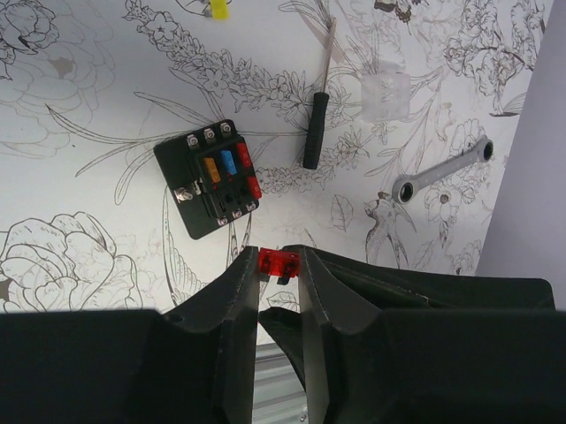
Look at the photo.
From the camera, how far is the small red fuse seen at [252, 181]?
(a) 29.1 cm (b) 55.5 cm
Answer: (a) 29.1 cm
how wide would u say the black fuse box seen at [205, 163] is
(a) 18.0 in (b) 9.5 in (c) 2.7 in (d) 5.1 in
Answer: (c) 2.7 in
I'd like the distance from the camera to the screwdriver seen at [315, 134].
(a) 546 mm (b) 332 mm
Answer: (b) 332 mm
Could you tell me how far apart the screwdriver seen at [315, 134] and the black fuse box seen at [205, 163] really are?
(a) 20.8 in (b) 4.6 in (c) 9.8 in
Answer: (b) 4.6 in
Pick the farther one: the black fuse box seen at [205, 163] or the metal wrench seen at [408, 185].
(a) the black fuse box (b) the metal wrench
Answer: (b) the metal wrench
